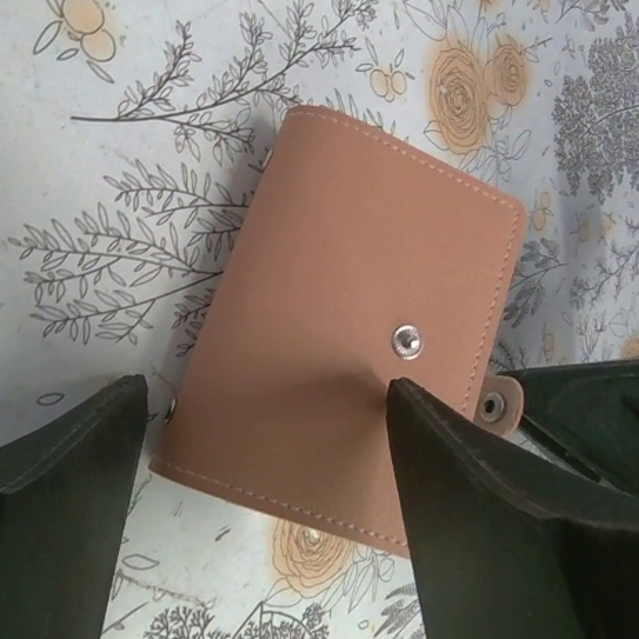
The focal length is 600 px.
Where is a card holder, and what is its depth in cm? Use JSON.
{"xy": [351, 308], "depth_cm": 15.3}
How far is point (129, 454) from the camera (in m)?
0.134
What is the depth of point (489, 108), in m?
0.249
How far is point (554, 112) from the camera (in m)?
0.284
